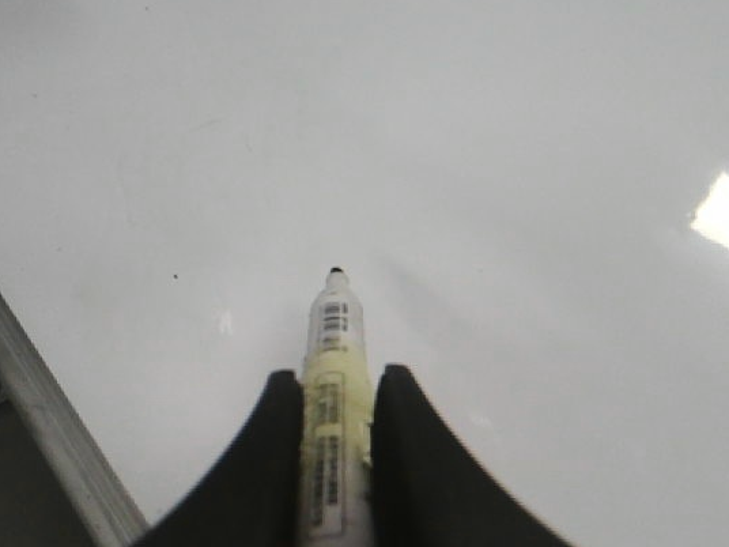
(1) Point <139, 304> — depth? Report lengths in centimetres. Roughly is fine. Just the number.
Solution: 28
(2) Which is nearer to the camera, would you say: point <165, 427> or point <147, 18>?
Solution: point <165, 427>
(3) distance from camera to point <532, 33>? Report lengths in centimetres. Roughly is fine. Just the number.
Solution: 27
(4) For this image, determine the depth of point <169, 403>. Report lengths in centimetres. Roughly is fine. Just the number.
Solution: 27
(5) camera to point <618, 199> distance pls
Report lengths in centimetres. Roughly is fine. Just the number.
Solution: 24
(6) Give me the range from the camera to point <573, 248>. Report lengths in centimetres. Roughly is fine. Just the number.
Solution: 24
